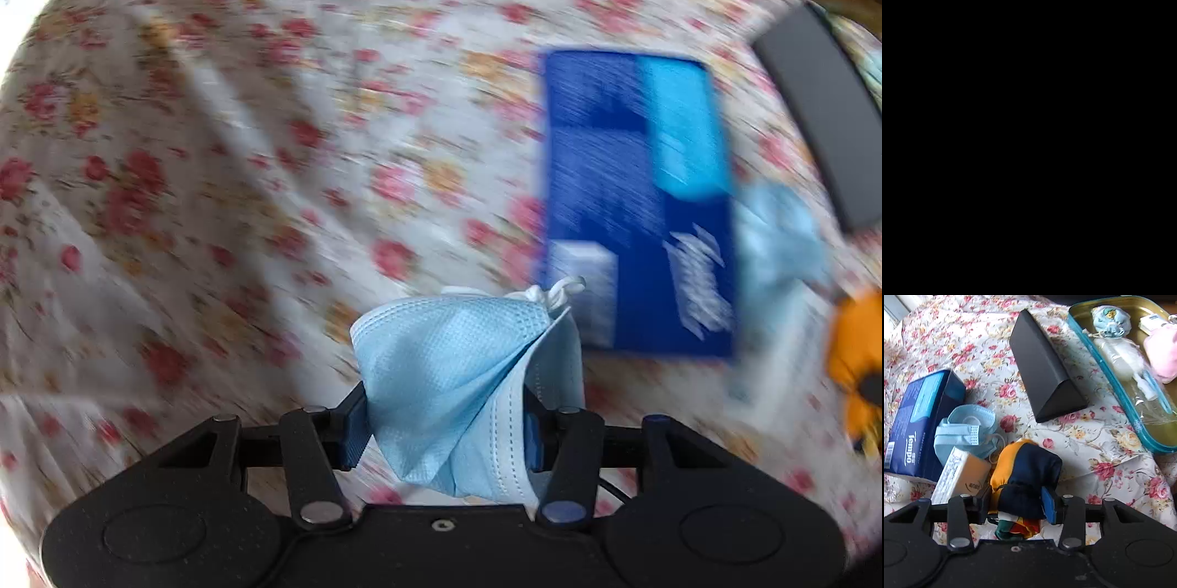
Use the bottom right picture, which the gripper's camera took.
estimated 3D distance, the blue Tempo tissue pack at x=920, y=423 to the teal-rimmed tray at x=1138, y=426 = 25.2 cm.
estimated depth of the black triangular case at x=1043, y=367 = 18.9 cm.
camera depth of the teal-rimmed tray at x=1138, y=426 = 19.0 cm.
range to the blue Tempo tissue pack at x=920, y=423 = 20.0 cm.
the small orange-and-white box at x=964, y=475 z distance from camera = 17.2 cm.
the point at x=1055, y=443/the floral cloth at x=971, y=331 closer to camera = The point at x=1055, y=443.
